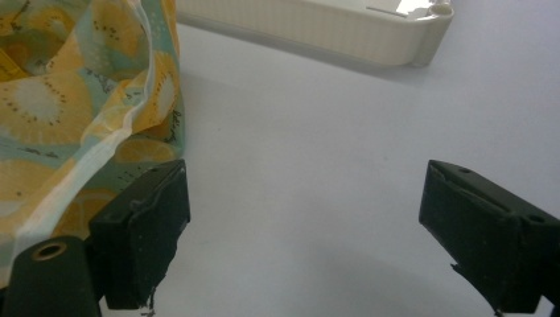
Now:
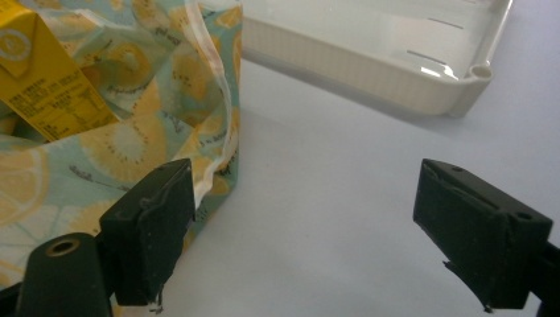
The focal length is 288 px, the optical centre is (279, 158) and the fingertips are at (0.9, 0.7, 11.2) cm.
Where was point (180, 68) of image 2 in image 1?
[102, 17]
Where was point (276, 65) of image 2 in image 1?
[227, 29]
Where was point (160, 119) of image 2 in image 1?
[82, 77]
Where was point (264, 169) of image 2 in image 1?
[215, 134]
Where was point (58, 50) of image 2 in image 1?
out of view
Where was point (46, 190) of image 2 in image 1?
out of view
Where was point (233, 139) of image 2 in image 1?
[165, 87]
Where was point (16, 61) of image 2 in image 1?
out of view
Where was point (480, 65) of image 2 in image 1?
[439, 4]
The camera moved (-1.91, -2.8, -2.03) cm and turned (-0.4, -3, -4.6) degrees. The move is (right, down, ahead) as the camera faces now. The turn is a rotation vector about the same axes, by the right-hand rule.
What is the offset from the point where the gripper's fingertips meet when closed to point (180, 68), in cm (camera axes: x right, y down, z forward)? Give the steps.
Same point in image 1: (102, 17)
Lens distortion: small
Without the rotation = (102, 17) rotated by (0.4, 3, 4.6) degrees = (133, 6)
Disparity in y = 6 - 68 = -62 px
Pixels from centre = 6 - 158 = -152 px
Depth = (focal length * move down - pixels from centre * move ahead) / disparity = (288 * (-2.8) - (-152) * (-2.03)) / (-62) = (-806.4 - 308.56) / (-62) = -1114.96 / (-62) = 18.0 cm
Right of the camera = (x - centre x) * depth / focal length = (180 - 279) * 18.0 / 288 = -6.2 cm
Down from the camera = (y - centre y) * depth / focal length = (68 - 158) * 18.0 / 288 = -5.6 cm
From the fingertips = (right, down, depth) - fingertips = (-6.2, -5.6, 18.0) - (0.9, 0.7, 11.2) = (-7.1, -6.3, 6.8) cm
Would the fingertips close on that exact spot? no
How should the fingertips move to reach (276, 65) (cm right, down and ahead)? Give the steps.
Same point in image 1: (227, 29)
Lens distortion: small
Without the rotation = (227, 29) rotated by (0.4, 3, 4.6) degrees = (253, 24)
Disparity in y = 24 - 65 = -41 px
Pixels from centre = 24 - 158 = -134 px
Depth = (focal length * move down - pixels from centre * move ahead) / disparity = (288 * (-2.8) - (-134) * (-2.03)) / (-41) = (-806.4 - 272.02) / (-41) = -1078.42 / (-41) = 26.3 cm
Right of the camera = (x - centre x) * depth / focal length = (276 - 279) * 26.3 / 288 = -0.3 cm
Down from the camera = (y - centre y) * depth / focal length = (65 - 158) * 26.3 / 288 = -8.5 cm
From the fingertips = (right, down, depth) - fingertips = (-0.3, -8.5, 26.3) - (0.9, 0.7, 11.2) = (-1.2, -9.2, 15.1) cm
Would the fingertips close on that exact spot? no
